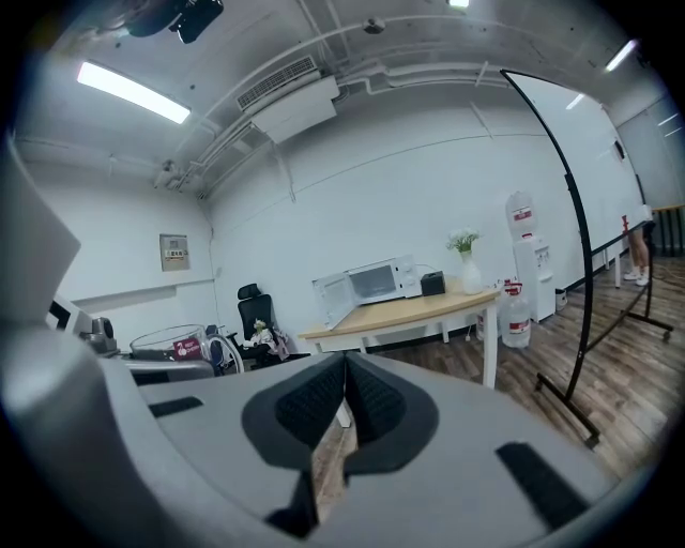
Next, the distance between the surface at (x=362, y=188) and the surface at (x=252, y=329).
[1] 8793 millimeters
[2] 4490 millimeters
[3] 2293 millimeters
[3]
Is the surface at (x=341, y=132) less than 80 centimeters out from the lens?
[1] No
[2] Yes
[1]
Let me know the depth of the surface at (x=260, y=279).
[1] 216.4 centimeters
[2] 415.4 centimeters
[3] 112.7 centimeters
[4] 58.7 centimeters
[1]
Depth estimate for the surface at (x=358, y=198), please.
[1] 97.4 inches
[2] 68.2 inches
[2]
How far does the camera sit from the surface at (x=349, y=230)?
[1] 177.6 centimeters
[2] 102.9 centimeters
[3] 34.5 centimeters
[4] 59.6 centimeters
[1]
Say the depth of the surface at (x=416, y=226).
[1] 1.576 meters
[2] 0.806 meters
[1]
